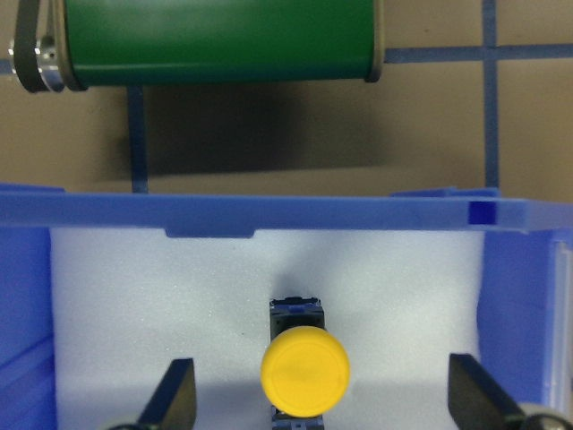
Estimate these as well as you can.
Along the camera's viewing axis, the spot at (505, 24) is 278 millimetres out.
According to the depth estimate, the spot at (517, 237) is 240 millimetres from the camera.
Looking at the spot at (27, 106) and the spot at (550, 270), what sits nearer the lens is the spot at (550, 270).
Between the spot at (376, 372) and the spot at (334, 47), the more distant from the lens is the spot at (376, 372).
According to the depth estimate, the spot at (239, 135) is 276 millimetres from the camera.
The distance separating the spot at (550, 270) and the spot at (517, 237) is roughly 27 millimetres.
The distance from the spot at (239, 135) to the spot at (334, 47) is 94 millimetres.
